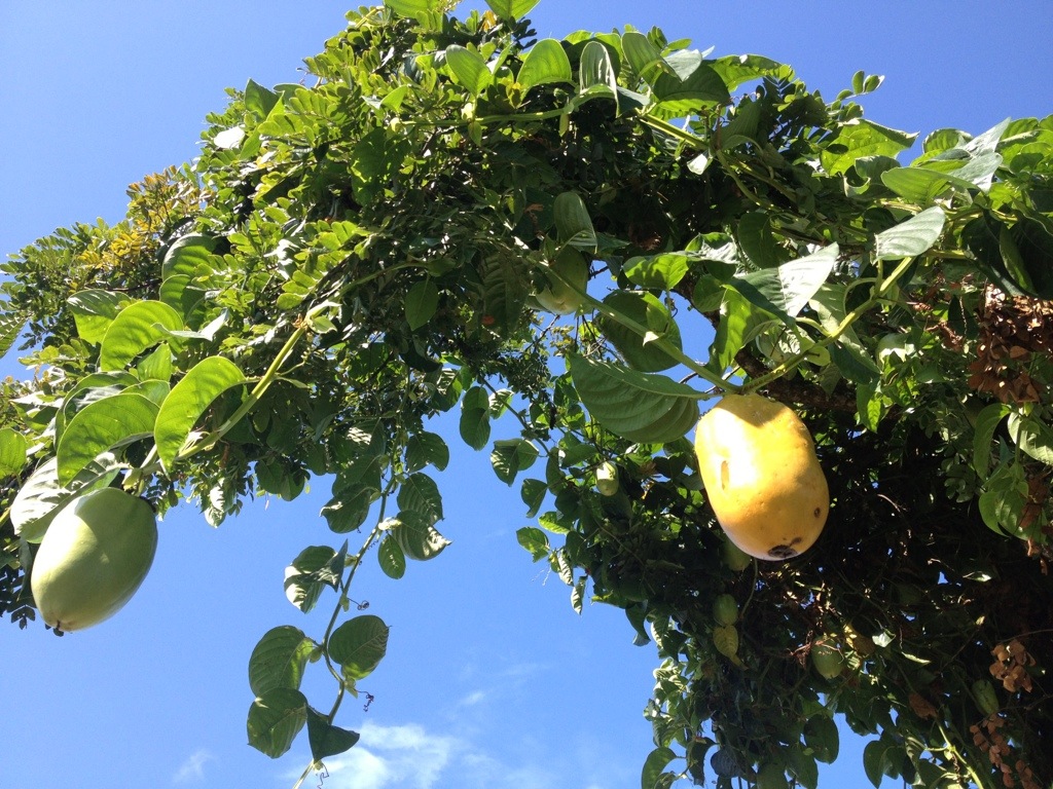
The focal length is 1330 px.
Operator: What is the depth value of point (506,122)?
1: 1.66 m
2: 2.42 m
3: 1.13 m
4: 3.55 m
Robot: 1
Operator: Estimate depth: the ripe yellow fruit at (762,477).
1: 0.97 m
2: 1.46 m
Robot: 2
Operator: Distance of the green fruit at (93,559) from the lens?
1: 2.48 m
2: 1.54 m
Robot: 2
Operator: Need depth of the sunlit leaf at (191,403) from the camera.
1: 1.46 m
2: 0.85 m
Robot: 1
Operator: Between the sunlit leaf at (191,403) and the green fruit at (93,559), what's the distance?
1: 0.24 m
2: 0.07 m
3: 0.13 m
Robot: 1
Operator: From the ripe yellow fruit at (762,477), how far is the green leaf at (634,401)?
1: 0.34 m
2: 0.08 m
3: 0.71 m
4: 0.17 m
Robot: 4
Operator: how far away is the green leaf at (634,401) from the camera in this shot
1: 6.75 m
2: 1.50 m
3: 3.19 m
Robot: 2
